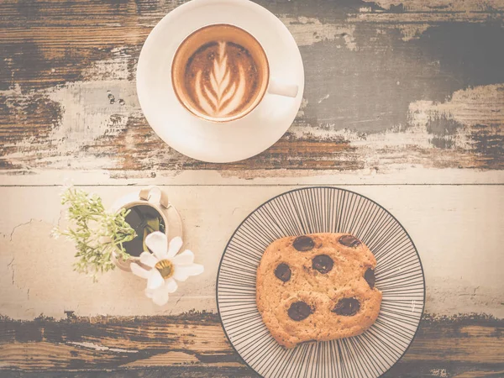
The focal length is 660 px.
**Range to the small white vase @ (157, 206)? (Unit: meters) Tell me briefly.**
I'd say 0.546 m.

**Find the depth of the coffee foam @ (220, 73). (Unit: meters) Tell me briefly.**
Looks like 0.532 m.

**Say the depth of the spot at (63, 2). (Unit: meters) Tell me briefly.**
Estimated at 0.599 m.

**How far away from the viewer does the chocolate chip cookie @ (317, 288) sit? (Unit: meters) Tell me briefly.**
I'd estimate 0.564 m.

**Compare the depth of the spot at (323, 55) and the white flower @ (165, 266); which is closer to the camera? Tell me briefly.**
It's the white flower @ (165, 266).

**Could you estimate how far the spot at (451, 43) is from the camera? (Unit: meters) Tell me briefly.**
About 0.602 m.

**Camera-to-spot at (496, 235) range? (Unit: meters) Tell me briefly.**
0.600 m, roughly.

